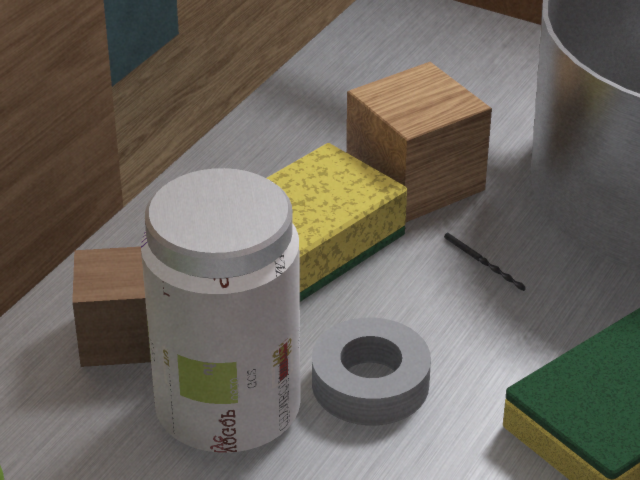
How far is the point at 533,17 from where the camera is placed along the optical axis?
128.5cm

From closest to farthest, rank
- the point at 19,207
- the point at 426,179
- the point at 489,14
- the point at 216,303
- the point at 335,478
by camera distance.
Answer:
the point at 216,303
the point at 335,478
the point at 426,179
the point at 489,14
the point at 19,207

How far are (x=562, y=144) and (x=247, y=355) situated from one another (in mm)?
255

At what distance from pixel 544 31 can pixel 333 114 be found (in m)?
0.179

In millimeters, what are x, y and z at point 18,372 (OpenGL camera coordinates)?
(-159, -70, -823)

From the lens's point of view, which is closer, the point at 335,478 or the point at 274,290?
the point at 274,290

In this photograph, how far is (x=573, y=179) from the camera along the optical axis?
888 mm

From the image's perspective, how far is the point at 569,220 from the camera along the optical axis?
90.7 centimetres

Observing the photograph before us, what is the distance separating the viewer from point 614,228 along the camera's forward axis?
88.1 centimetres

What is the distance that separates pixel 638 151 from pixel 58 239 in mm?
681

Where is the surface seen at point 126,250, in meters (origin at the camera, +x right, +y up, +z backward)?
(-0.103, -0.006, -0.831)

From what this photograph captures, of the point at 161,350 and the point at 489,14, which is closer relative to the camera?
the point at 161,350

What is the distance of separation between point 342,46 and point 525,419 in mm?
389

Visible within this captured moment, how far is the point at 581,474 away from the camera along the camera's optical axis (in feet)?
2.464

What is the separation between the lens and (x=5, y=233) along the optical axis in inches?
51.67

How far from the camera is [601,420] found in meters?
0.758

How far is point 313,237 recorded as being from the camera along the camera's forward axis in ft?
2.809

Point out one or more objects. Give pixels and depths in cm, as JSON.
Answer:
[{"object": "jar", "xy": [223, 309], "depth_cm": 71.1}, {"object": "cube", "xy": [421, 136], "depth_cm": 89.0}]
